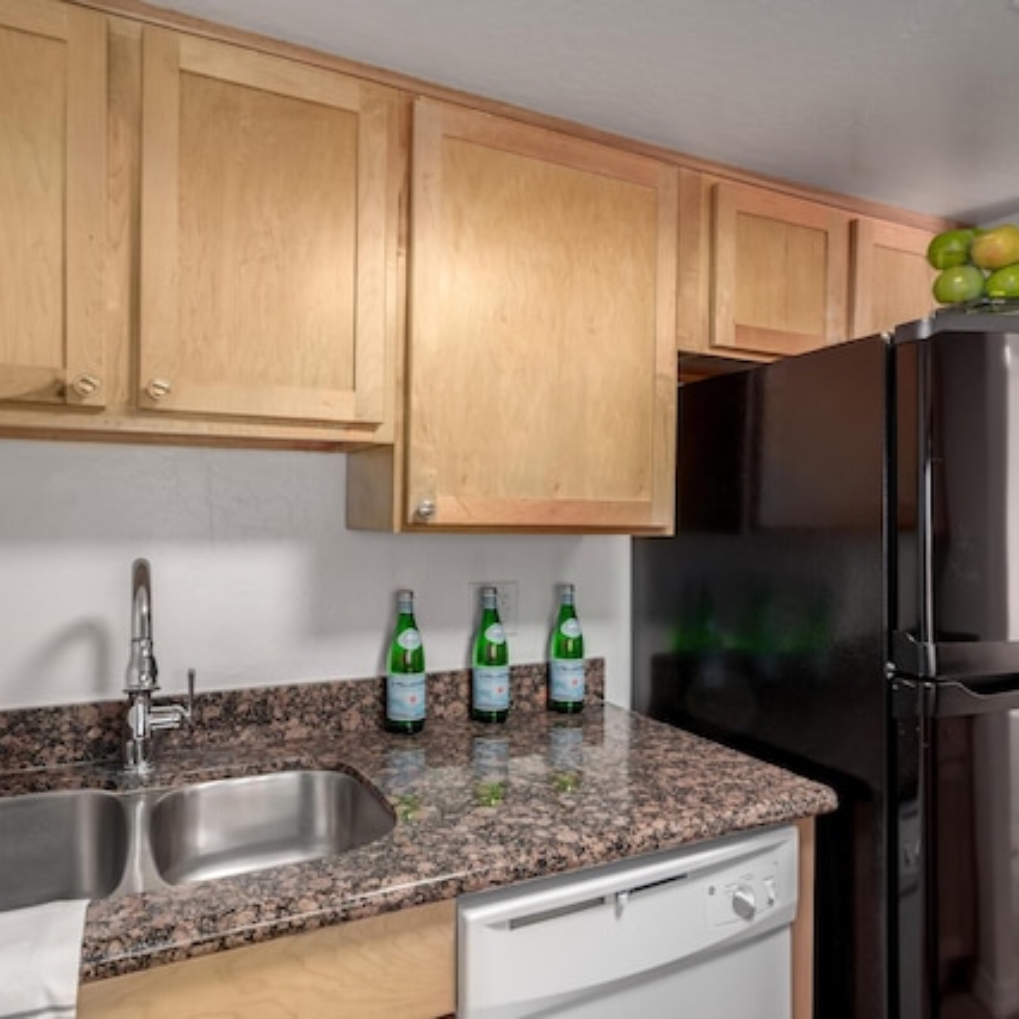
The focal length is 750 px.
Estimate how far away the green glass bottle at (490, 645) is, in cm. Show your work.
Endpoints: (490, 586), (490, 723)
Physical size ≈ 30.7 cm
Size in pixels = 723 - 586 = 137 px
Distance = focal length * physical size / size in pixels = 750 * 30.7 / 137 = 168.1 cm
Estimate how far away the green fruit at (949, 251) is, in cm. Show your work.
Endpoints: (927, 248), (971, 248)
Physical size ≈ 9.1 cm
Size in pixels = 971 - 927 = 44 px
Distance = focal length * physical size / size in pixels = 750 * 9.1 / 44 = 155.1 cm
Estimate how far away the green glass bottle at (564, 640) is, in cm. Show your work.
Endpoints: (566, 583), (566, 713)
Physical size ≈ 30.4 cm
Size in pixels = 713 - 583 = 130 px
Distance = focal length * physical size / size in pixels = 750 * 30.4 / 130 = 175.4 cm
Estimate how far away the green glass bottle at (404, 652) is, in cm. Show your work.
Endpoints: (405, 588), (404, 734)
Physical size ≈ 30.8 cm
Size in pixels = sqrt((405 - 404)^2 + (734 - 588)^2) = 146 px
Distance = focal length * physical size / size in pixels = 750 * 30.8 / 146 = 158.2 cm
